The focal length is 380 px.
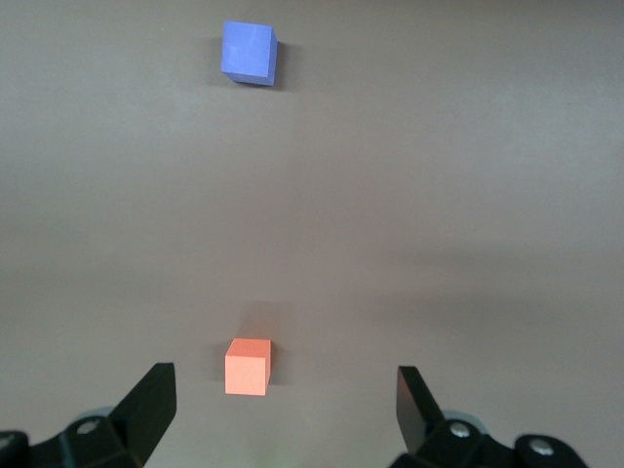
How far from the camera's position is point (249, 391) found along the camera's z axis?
1.871 feet

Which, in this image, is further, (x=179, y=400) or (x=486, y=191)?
(x=179, y=400)

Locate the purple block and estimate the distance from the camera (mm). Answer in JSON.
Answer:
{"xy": [249, 53], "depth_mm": 470}

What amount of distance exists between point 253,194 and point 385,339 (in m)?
0.313

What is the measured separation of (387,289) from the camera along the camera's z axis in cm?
59.3

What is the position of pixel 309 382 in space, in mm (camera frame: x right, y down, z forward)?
(-8, 246, 629)

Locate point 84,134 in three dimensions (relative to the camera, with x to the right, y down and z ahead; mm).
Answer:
(-340, -150, 552)

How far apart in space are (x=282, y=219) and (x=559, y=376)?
1.720 ft

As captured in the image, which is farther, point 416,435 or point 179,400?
point 179,400

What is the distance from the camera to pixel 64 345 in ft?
2.039

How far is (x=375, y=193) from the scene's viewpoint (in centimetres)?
56.4

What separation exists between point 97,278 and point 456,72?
0.627 meters

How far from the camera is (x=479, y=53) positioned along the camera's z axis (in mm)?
522

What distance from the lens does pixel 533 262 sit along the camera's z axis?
1.906ft

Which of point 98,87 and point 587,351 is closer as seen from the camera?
point 98,87

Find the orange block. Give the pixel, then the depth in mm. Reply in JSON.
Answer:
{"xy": [248, 366], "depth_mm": 563}

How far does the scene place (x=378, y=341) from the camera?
611 millimetres

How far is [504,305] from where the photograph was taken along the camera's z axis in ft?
1.955

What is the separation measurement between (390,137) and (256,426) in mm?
526
